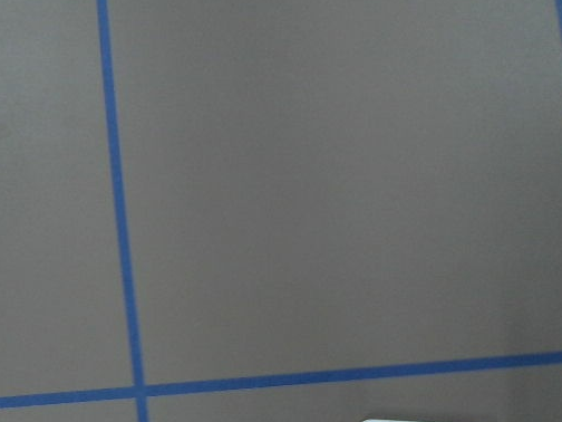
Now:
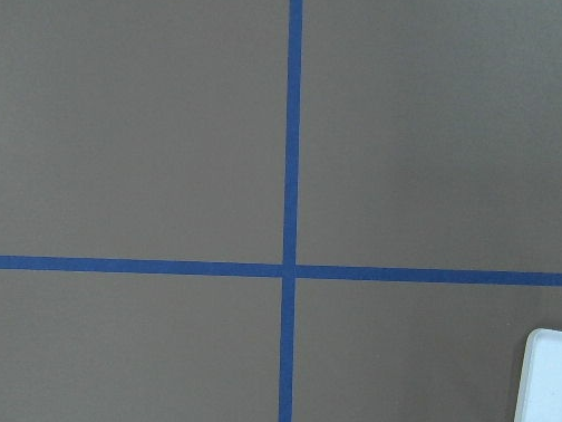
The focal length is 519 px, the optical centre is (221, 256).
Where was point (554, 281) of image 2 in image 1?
[379, 374]
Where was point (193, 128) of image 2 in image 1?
[51, 282]
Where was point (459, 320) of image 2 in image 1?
[295, 419]
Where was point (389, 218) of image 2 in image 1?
[221, 335]
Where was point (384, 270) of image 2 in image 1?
[222, 382]
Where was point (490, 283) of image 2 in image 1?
[318, 382]
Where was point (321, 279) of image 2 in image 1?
[169, 396]
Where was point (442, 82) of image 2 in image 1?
[251, 210]
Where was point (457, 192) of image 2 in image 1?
[278, 304]
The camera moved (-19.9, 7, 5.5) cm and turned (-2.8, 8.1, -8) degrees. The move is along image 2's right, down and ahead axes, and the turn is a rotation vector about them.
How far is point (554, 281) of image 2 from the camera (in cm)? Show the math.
In image 1: (379, 374)
Lens distortion: small
Without the rotation = (379, 374) rotated by (2.8, -8.1, 8) degrees = (285, 359)
Parallax in x = 285 - 554 = -269 px
Pixels from centre = 285 - 221 = 64 px
Depth = (focal length * move right - pixels from centre * move ahead) / parallax = (519 * (-19.9) - 64 * 5.5) / (-269) = (-10328.1 - 352) / (-269) = -10680.1 / (-269) = 39.7 cm
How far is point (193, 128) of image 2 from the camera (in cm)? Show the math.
In image 1: (51, 282)
Lens distortion: small
Without the rotation = (51, 282) rotated by (2.8, -8.1, 8) degrees = (-35, 227)
Parallax in x = -35 - 193 = -228 px
Pixels from centre = -35 - 221 = -256 px
Depth = (focal length * move right - pixels from centre * move ahead) / parallax = (519 * (-19.9) - (-256) * 5.5) / (-228) = (-10328.1 - (-1408)) / (-228) = -8920.1 / (-228) = 39.1 cm
